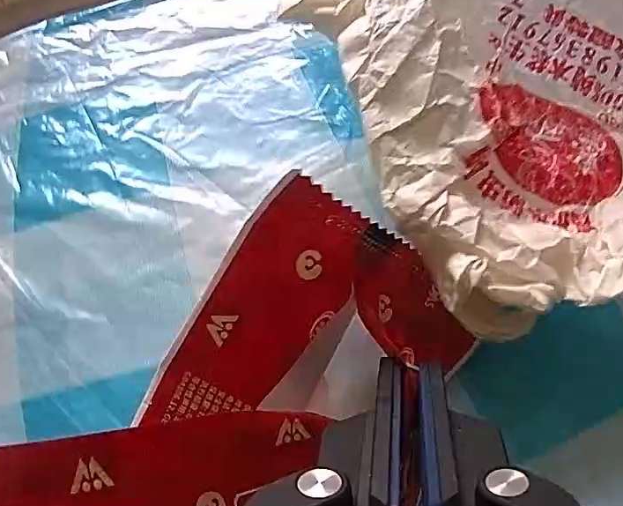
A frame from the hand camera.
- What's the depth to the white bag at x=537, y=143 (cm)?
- 12.4 centimetres
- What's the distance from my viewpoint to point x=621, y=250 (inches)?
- 4.3 inches
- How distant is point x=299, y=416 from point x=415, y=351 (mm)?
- 31 millimetres
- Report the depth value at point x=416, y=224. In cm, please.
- 11.5 centimetres
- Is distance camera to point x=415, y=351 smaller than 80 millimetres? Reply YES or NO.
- NO
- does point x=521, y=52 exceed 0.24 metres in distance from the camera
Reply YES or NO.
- NO
